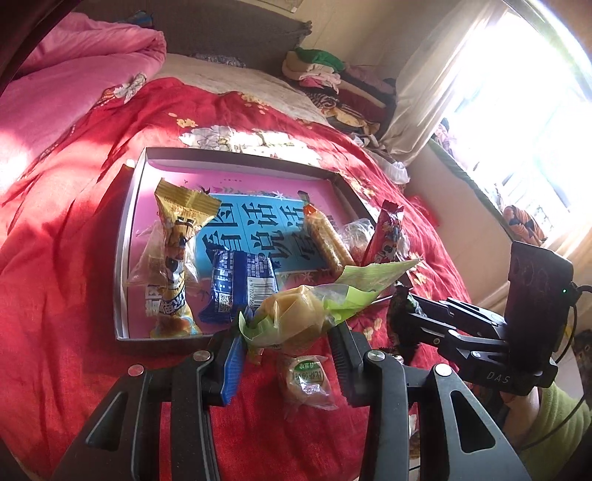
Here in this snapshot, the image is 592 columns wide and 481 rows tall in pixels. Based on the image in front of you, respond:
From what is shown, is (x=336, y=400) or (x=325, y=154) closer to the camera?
(x=336, y=400)

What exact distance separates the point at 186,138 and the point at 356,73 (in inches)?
70.43

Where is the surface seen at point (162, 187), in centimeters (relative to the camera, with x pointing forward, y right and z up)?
(10.9, -7.1, 3.7)

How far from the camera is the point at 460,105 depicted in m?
1.42

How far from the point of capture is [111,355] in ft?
0.36

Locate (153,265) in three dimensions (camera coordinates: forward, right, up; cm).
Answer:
(14.4, -10.0, -0.8)

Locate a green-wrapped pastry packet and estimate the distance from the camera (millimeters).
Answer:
(307, 315), 96 millimeters

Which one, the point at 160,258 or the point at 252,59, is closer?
the point at 160,258

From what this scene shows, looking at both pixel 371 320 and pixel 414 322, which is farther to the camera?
pixel 371 320

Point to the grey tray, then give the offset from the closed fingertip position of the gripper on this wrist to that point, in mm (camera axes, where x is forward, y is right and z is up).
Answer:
[122, 258], offset (11, -130, 31)

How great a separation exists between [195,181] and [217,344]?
0.739 feet

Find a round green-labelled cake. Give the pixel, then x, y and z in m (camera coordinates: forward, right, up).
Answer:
(307, 377), at (0.153, 0.012, -0.093)

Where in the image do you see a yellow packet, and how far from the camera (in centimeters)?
(178, 236), 11.0 centimeters

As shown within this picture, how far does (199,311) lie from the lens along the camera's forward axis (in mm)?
157

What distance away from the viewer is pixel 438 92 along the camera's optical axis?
1.15 metres

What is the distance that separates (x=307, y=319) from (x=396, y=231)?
0.536 feet

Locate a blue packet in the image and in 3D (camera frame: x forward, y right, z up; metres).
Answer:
(241,285), at (0.169, -0.038, -0.024)

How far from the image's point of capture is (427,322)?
14.0cm

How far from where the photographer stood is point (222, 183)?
0.27 meters

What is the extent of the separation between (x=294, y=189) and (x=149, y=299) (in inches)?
9.69

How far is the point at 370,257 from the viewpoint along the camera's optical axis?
23.3 cm

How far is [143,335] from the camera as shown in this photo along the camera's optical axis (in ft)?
0.43
